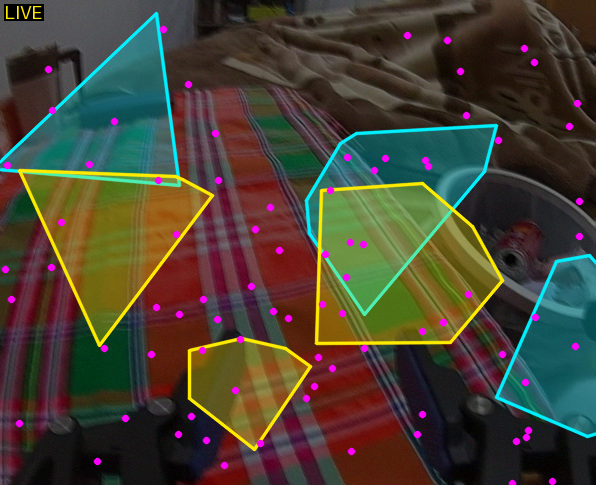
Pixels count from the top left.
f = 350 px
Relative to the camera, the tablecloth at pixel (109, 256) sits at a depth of 25 cm.
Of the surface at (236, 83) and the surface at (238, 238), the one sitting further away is the surface at (236, 83).
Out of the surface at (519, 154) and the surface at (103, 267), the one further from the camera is the surface at (519, 154).
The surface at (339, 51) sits 100 cm from the camera.
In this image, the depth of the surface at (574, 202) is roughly 55 cm.
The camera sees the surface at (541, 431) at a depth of 6 cm.
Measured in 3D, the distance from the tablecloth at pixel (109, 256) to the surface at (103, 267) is 1 cm.
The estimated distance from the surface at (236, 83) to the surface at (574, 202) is 72 cm.
